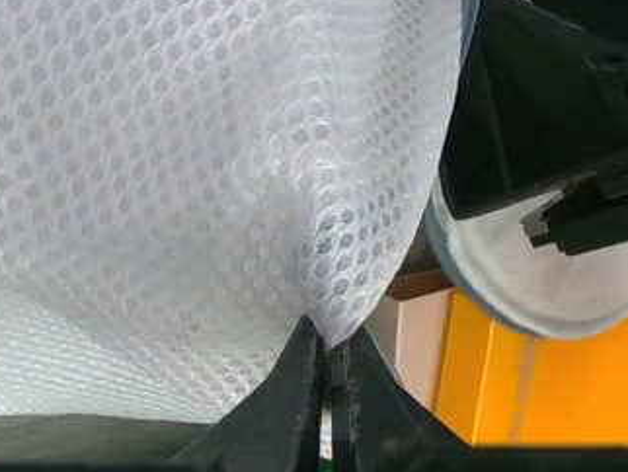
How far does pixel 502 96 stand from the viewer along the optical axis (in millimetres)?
216

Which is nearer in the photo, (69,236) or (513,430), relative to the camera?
(69,236)

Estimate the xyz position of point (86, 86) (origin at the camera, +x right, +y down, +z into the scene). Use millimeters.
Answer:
(-42, -28, 145)

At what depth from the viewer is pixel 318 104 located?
0.145 m

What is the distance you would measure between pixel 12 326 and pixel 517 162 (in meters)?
0.139

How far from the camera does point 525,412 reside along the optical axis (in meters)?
0.327

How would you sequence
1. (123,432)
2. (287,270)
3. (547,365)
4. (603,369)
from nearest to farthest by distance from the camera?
1. (287,270)
2. (123,432)
3. (547,365)
4. (603,369)

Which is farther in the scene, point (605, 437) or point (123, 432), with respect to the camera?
point (605, 437)

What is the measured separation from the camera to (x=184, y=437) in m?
0.301

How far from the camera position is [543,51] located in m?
0.199

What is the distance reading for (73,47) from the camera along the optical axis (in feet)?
0.474

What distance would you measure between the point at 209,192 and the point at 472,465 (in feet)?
0.379

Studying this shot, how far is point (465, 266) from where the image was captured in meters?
0.273

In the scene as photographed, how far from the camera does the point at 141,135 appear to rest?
146 mm

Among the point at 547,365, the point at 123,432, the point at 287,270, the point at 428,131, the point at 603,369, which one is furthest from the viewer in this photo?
the point at 603,369

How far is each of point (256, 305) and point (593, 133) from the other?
106 millimetres

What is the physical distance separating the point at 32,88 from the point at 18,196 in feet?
0.067

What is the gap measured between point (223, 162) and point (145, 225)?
1.9 centimetres

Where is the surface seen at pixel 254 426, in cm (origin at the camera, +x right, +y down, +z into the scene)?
(-0.7, 2.2, 8.9)

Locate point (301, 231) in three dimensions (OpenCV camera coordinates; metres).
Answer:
(-0.002, -0.001, 0.138)

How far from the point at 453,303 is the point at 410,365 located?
0.102 ft

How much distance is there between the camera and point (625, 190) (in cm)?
18.9
